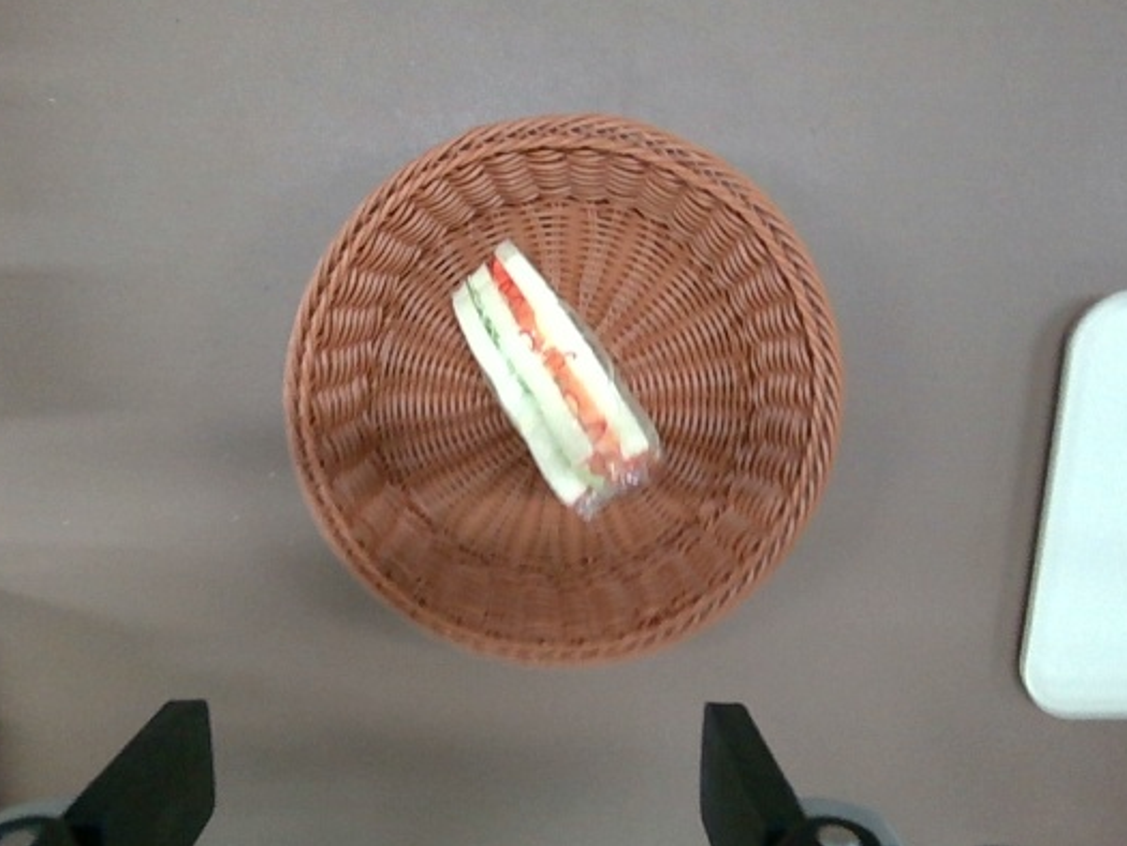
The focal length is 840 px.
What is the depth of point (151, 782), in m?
0.124
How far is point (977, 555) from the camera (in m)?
0.513
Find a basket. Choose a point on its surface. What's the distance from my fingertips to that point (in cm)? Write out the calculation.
Where the fingertips would meet: at (463, 714), depth ≈ 16.3 cm
Basket: at (664, 248), depth ≈ 46.0 cm
Ahead = object depth − fingertip depth = 46.0 − 16.3 = 29.7 cm
Right of the fingertips ≈ 8.9 cm
Down from the fingertips ≈ -16.3 cm
Straight-line distance = √(ahead² + right² + down²) = √(29.7² + 8.9² + (-16.3)²) = 35.0 cm
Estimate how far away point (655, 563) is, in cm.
49.1
